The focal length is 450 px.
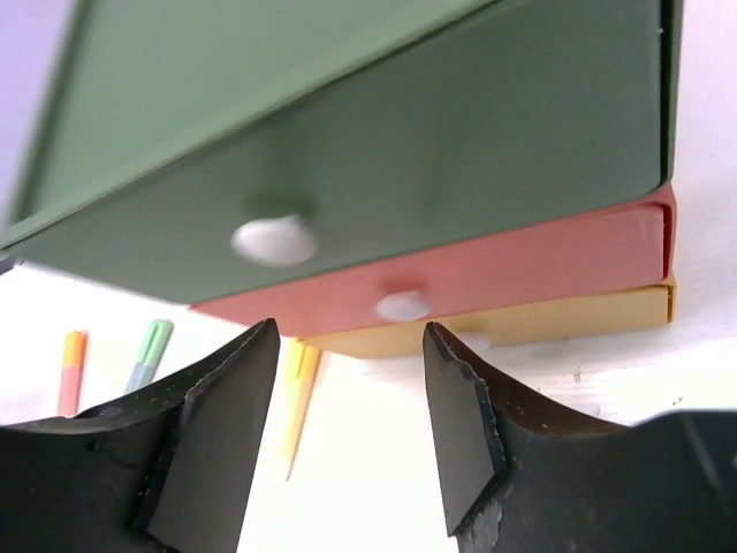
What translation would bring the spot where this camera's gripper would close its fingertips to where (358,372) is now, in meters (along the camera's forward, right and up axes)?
(0.167, -0.001, -0.046)

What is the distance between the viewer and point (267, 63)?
0.090 meters

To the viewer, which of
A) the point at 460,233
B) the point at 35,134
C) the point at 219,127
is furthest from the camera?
the point at 35,134

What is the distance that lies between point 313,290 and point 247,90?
9.0cm

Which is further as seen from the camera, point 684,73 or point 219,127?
point 684,73

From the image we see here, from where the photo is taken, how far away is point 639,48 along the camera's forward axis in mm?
65

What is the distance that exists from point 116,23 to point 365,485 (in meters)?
0.270

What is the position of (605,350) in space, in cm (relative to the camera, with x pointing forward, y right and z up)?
(23.6, 12.5, -3.6)

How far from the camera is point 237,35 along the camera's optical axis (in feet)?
0.333

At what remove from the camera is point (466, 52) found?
6.7 cm

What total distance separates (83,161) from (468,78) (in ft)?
0.374

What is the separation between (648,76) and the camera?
0.070m

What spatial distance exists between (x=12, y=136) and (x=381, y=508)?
65.9cm

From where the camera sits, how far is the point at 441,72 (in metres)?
0.071

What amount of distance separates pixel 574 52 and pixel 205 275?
128 millimetres

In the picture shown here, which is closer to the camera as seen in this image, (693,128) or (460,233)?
(460,233)

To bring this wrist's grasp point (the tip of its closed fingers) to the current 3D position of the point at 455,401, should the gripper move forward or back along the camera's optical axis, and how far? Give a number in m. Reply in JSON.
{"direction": "back", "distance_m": 0.047}

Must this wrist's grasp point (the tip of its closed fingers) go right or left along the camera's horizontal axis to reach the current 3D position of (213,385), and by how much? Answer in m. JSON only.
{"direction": "left", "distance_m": 0.025}

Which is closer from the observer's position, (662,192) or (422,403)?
(662,192)

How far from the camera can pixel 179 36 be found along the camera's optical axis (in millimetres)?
120

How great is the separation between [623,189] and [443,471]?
0.081 metres

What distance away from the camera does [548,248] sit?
13.2 centimetres

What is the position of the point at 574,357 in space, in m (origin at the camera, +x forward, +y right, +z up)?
(0.244, 0.111, -0.040)

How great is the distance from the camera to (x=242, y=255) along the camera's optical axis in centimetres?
13.7

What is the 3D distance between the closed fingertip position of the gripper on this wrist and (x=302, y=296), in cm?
3.5

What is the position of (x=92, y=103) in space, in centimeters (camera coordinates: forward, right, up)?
(13.9, -8.6, 5.6)

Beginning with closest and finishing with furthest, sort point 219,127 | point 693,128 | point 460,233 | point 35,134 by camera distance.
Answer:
point 219,127 < point 460,233 < point 35,134 < point 693,128
